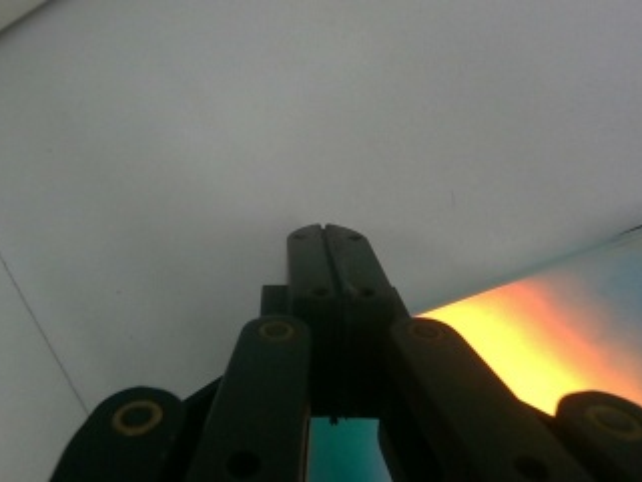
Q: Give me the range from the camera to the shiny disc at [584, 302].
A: Roughly 11.7 cm
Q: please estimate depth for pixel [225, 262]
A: Roughly 11.9 cm
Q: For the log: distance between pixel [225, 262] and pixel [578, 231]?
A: Roughly 9.4 cm
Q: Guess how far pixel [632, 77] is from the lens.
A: Roughly 12.8 cm
